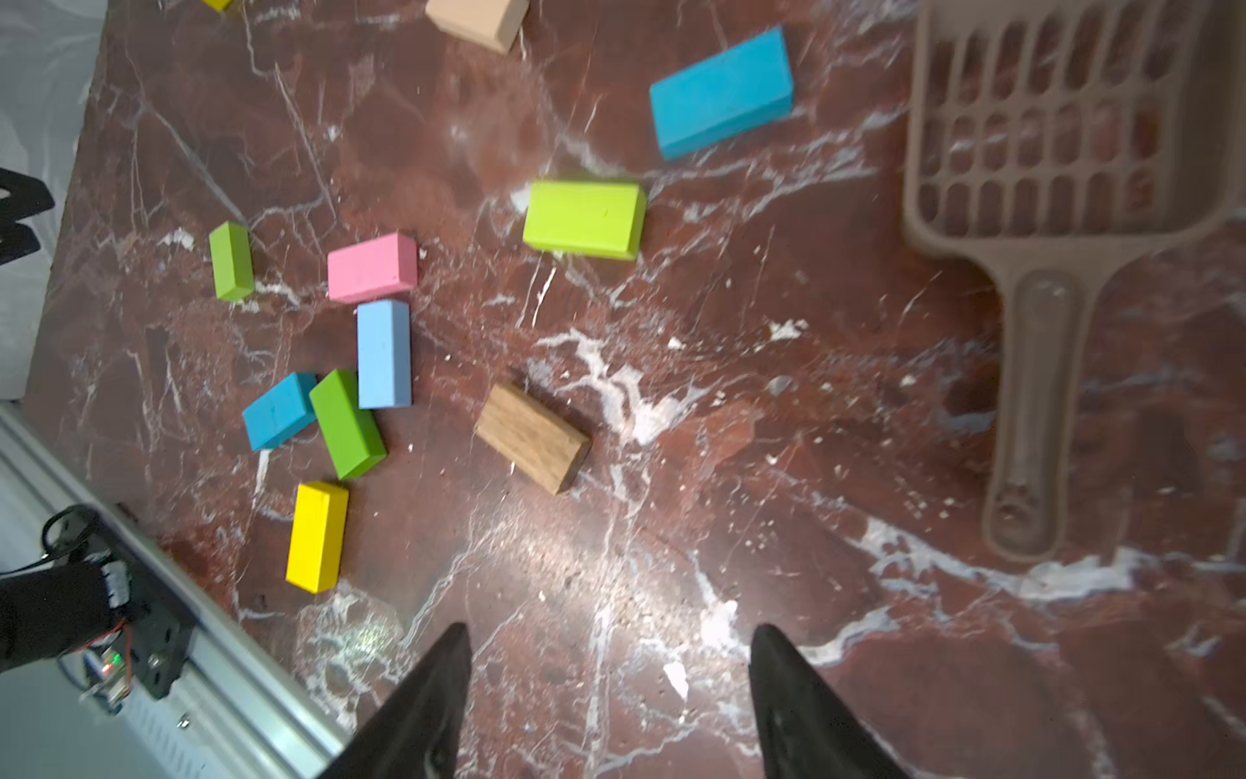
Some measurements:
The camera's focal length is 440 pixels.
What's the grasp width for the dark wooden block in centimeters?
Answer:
3.3
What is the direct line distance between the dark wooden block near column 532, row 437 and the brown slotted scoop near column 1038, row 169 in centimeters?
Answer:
23.5
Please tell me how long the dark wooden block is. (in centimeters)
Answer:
6.2
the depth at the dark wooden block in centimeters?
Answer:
22.7
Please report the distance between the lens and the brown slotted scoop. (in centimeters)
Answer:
16.6
